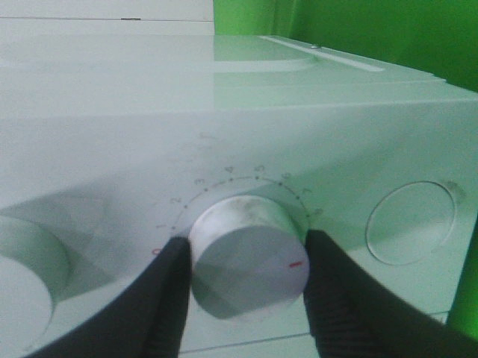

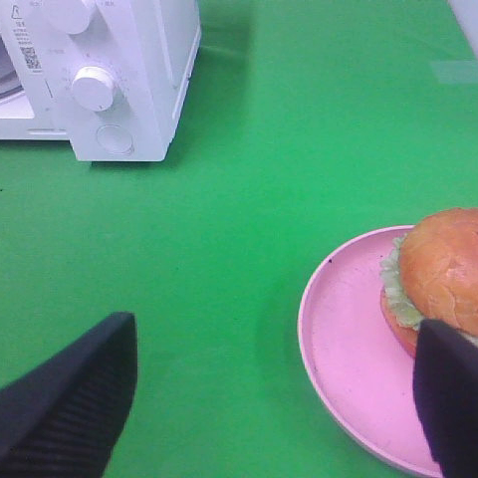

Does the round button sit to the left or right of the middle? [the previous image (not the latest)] right
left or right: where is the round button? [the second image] left
